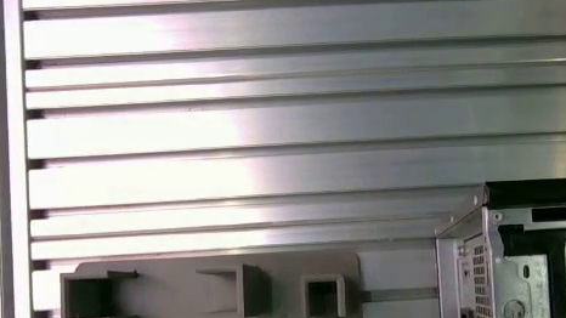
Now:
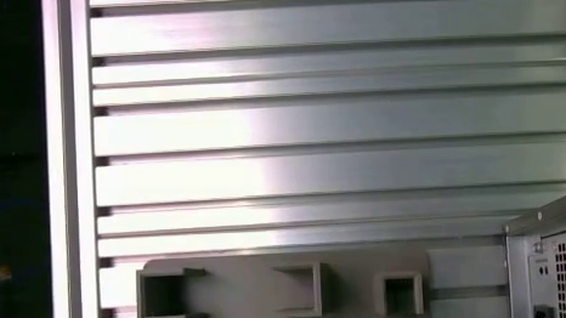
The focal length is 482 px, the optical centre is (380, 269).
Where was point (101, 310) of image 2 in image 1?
[34, 312]
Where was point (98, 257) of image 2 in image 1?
[32, 260]
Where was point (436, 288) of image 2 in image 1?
[367, 290]
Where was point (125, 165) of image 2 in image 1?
[61, 168]
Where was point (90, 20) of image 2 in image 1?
[23, 22]
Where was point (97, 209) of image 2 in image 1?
[31, 212]
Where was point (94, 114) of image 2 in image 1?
[27, 117]
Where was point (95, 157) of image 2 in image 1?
[28, 159]
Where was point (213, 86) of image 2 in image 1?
[147, 90]
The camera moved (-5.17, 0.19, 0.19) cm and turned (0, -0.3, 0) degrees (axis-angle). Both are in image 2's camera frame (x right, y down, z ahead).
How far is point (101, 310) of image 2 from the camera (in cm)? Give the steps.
Match in image 1: (34, 312)
Lens distortion: small
With the camera's turn undone = (34, 312) rotated by (0, 0.3, 0) degrees = (38, 312)
Disparity in x = 38 - 101 = -63 px
Pixels from centre = 38 - 380 = -342 px
Depth = (focal length * move right - pixels from centre * move ahead) / disparity = (482 * (-5.17) - (-342) * 0.19) / (-63) = (-2491.94 - (-64.98)) / (-63) = -2426.96 / (-63) = 38.5 cm
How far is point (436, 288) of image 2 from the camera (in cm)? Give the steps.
Match in image 1: (367, 290)
Lens distortion: small
With the camera's turn undone = (367, 290) rotated by (0, 0.3, 0) degrees = (370, 290)
Disparity in x = 370 - 436 = -66 px
Pixels from centre = 370 - 380 = -10 px
Depth = (focal length * move right - pixels from centre * move ahead) / disparity = (482 * (-5.17) - (-10) * 0.19) / (-66) = (-2491.94 - (-1.9)) / (-66) = -2490.04 / (-66) = 37.7 cm
